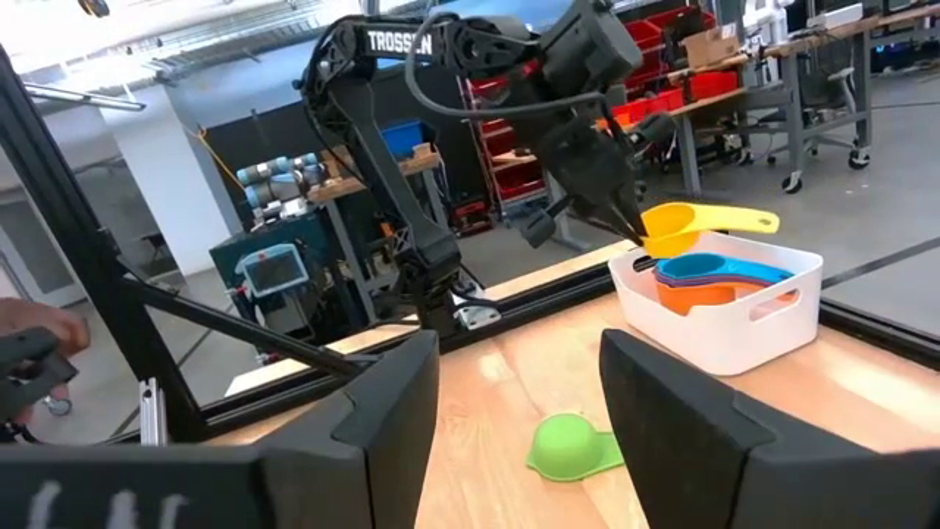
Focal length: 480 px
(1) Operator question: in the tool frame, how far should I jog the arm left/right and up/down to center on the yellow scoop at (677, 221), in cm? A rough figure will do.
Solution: 20 right, 7 down
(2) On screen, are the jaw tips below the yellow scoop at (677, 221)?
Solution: yes
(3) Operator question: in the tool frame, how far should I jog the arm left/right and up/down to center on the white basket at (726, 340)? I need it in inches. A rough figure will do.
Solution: 9 right, 6 down
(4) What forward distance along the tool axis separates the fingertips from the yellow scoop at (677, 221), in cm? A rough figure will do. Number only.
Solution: 38
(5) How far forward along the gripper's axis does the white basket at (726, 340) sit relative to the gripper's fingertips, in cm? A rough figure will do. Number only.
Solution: 28
